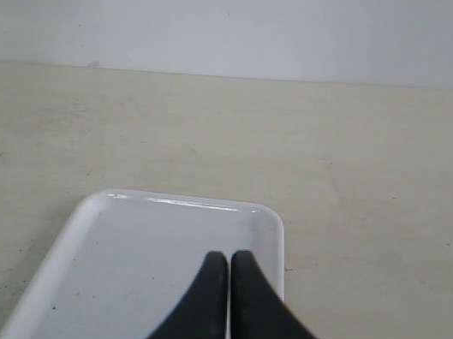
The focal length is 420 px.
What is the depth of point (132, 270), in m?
0.352
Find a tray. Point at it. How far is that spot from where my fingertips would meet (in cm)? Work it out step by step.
Where the fingertips would meet: at (232, 279), depth ≈ 12.0 cm
Tray: at (128, 251), depth ≈ 36.9 cm
Forward = object depth − fingertip depth = 36.9 − 12.0 = 24.9 cm
Right of the fingertips ≈ -9.2 cm
Down from the fingertips ≈ 4.1 cm
Straight-line distance = √(forward² + right² + down²) = √(24.9² + (-9.2)² + 4.1²) = 26.9 cm
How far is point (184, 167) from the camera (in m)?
0.472
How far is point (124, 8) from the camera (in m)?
0.612
